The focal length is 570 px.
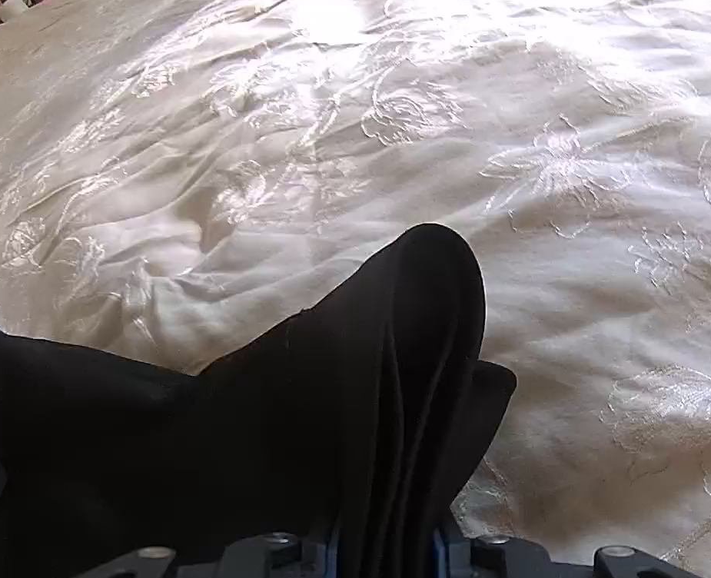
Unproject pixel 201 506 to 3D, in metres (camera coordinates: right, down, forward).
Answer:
(-0.050, 0.068, 0.170)

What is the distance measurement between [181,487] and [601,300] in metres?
0.164

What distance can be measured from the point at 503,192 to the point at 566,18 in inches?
7.07

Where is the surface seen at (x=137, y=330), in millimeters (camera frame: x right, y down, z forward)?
(-115, 19, 289)

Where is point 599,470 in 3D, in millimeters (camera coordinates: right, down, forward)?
(78, 56, 165)

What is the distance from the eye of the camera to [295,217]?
305 mm

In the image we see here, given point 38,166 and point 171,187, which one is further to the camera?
point 38,166

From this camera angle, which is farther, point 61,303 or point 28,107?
point 28,107

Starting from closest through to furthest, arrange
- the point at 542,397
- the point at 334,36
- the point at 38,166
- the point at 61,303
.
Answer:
the point at 542,397, the point at 61,303, the point at 334,36, the point at 38,166

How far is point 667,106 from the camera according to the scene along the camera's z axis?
254 mm

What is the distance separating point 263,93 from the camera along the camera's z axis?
1.302 feet

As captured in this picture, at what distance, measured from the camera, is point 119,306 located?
1.010 ft

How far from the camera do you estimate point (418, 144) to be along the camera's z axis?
30.0 centimetres

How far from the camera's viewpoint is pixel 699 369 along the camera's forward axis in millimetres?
172

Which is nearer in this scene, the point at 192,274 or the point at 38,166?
the point at 192,274

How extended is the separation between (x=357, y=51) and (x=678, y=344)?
0.306 m

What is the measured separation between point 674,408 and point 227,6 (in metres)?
0.597

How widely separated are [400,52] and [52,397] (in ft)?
0.987

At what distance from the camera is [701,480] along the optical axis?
149 millimetres

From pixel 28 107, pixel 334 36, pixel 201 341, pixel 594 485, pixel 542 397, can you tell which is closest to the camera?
pixel 594 485

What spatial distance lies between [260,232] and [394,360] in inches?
7.86

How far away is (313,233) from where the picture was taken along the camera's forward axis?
0.957ft

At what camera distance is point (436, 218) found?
0.861 feet
